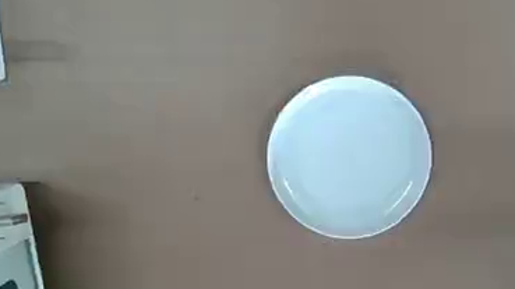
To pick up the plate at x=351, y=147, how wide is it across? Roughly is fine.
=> 19 centimeters
